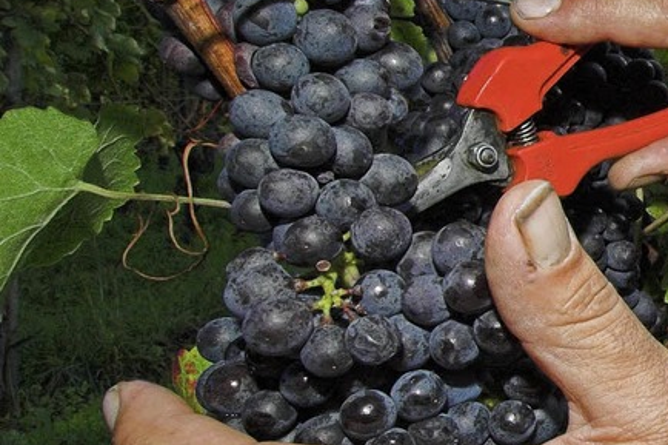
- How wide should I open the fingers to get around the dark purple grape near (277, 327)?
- It's about 1.5 cm across.
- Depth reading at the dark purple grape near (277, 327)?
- Estimated at 38.6 cm.
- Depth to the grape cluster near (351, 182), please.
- Somewhere near 39.3 cm.
